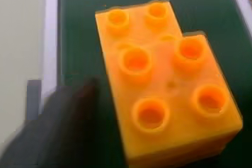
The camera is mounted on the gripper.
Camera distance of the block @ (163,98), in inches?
I'd estimate 3.3 in.
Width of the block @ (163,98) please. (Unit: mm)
Probably around 36 mm.
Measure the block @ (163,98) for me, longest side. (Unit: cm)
Roughly 6.0 cm at its longest.
